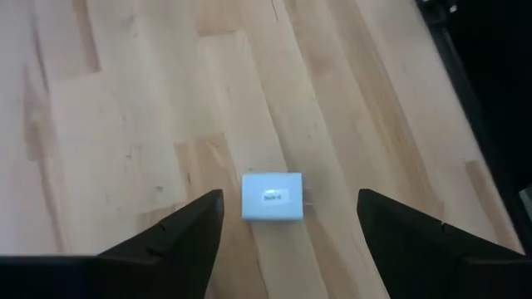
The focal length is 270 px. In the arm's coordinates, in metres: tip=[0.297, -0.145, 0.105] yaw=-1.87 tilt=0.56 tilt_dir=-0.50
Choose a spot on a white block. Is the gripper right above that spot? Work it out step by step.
White block: pixel (272, 189)
Spot straight below the gripper: (267, 201)
Error right in the picture ≈ 0.003 m
Error up in the picture ≈ 0.009 m
Picture right, in the arm's axes = (cos(yaw), sin(yaw)) = (cos(-1.87), sin(-1.87)) = (-0.295, -0.956)
Picture up, in the arm's axes = (-sin(yaw), cos(yaw)) = (0.956, -0.295)
Move = error right × picture right + error up × picture up = 0.003 × (-0.295, -0.956) + 0.009 × (0.956, -0.295) = (0.008, -0.006) m
Goal = tip + move = (0.297, -0.145) + (0.008, -0.006) = (0.305, -0.151) m
Distance to move = √(0.008² + (-0.006)²) = 0.010 m
Lined up (within 0.02 m)? 0.010 < 0.02, so yes
